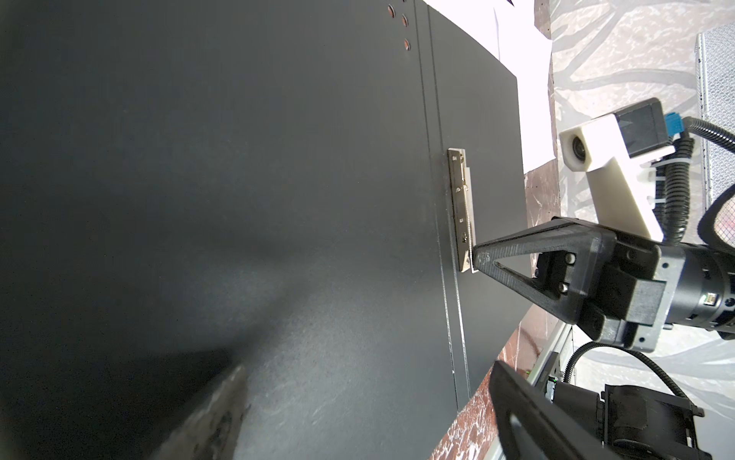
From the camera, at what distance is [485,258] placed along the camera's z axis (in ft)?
0.670

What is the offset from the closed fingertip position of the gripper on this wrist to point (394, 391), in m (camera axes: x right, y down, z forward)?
(0.018, 0.040, 0.061)

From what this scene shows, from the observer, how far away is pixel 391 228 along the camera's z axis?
0.158m

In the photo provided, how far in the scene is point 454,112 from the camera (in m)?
0.222

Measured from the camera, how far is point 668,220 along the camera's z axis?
0.174m

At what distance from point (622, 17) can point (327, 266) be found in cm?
80.3

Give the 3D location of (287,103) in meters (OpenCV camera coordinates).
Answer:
(-0.034, -0.051, 0.112)

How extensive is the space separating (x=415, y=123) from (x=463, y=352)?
17.8cm

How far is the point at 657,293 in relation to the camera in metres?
0.153

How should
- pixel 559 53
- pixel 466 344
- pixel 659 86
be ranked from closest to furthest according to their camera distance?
pixel 466 344, pixel 659 86, pixel 559 53

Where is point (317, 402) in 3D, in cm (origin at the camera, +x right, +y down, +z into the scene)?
(-2.2, 7.4, 11.8)

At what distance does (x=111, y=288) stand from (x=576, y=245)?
0.786ft

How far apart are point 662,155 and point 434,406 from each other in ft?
0.700

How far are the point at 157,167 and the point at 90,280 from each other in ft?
0.112

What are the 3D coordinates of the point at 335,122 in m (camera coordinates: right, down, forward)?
(-0.015, -0.050, 0.130)

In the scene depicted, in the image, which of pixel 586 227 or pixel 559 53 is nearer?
pixel 586 227

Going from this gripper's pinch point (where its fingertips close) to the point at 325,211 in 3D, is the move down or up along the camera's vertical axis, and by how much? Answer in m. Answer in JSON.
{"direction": "up", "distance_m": 0.059}

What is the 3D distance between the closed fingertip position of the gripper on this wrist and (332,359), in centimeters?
3.5

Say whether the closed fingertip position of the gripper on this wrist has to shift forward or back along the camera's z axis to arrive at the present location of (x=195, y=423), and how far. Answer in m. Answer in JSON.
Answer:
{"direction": "back", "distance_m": 0.025}

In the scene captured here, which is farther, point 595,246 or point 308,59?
point 595,246

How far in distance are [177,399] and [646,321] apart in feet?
0.793

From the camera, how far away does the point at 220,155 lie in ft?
0.304

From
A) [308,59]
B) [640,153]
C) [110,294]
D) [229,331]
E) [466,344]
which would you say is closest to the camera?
[110,294]

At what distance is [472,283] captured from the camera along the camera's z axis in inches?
9.28

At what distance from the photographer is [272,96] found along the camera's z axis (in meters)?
0.107

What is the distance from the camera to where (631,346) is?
0.525ft

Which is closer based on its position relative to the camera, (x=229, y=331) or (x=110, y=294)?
(x=110, y=294)
